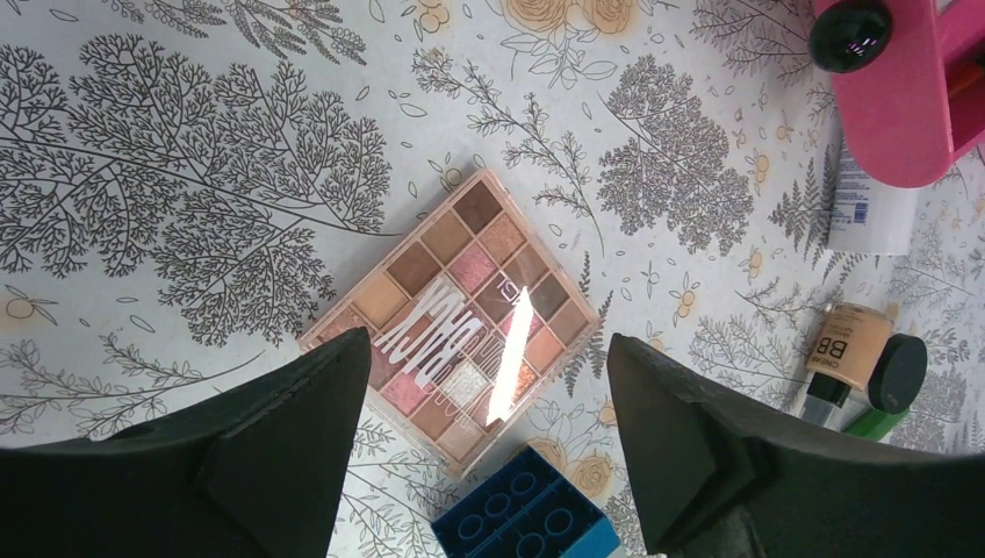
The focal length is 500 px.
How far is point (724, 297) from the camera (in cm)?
31.0
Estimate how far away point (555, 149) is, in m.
0.239
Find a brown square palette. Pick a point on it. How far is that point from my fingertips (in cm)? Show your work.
Where the fingertips would meet: pixel (487, 347), depth ≈ 14.9 cm
Brown square palette: pixel (469, 307), depth ≈ 22.7 cm
Ahead = object depth - fingertip depth = 22.7 - 14.9 = 7.8 cm
Right of the fingertips ≈ -0.9 cm
Down from the fingertips ≈ -0.8 cm
Total distance = √(ahead² + right² + down²) = √(7.8² + (-0.9)² + (-0.8)²) = 7.9 cm
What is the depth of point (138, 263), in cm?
17.3
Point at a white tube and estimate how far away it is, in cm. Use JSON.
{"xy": [874, 212], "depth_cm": 31.0}
